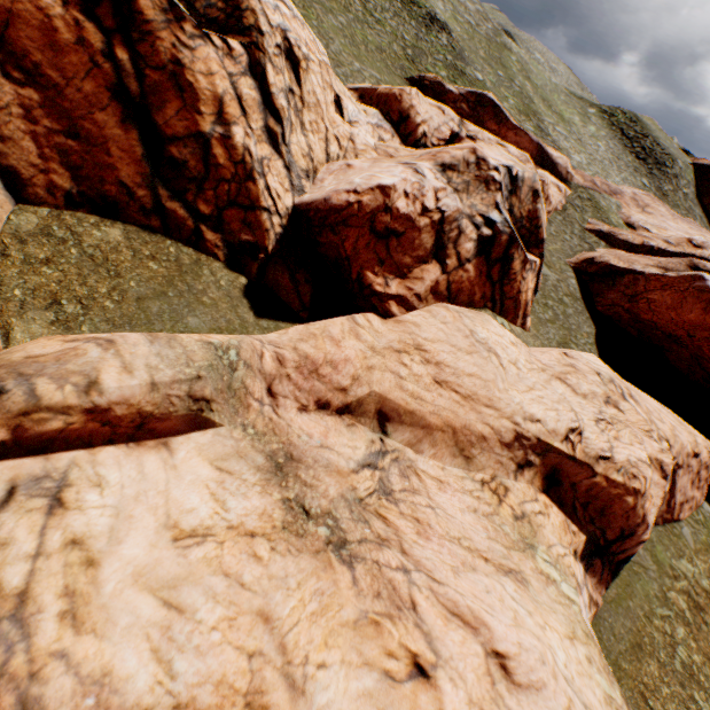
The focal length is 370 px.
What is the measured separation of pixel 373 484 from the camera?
10.8 m

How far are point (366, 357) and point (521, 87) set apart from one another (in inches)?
1946

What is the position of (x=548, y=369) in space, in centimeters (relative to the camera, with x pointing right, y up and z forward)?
(888, -71, 1695)

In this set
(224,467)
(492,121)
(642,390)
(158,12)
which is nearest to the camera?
(224,467)

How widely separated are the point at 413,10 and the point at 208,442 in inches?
1982

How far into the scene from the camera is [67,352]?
29.4 feet

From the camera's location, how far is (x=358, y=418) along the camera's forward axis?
12763 millimetres

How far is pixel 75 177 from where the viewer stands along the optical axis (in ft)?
41.8

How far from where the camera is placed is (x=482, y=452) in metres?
13.4

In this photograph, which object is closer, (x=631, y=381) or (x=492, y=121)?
(x=631, y=381)

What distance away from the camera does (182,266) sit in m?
13.6

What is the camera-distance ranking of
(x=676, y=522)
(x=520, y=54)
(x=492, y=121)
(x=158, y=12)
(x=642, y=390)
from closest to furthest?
1. (x=158, y=12)
2. (x=676, y=522)
3. (x=642, y=390)
4. (x=492, y=121)
5. (x=520, y=54)

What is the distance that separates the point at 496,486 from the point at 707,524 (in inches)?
634

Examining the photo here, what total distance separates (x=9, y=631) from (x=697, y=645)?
23201 mm

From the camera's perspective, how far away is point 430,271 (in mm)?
16502

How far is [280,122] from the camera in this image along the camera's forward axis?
15.5m

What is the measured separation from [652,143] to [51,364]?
72341 mm

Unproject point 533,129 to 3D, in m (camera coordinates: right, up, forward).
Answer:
(19.33, 24.42, 40.13)

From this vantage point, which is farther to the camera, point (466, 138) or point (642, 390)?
point (466, 138)

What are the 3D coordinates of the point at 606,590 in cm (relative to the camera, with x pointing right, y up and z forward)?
(976, -917, 1435)

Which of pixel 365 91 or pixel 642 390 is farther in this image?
pixel 365 91

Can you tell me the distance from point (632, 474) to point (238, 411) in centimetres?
1435

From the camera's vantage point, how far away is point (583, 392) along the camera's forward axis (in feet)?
54.6
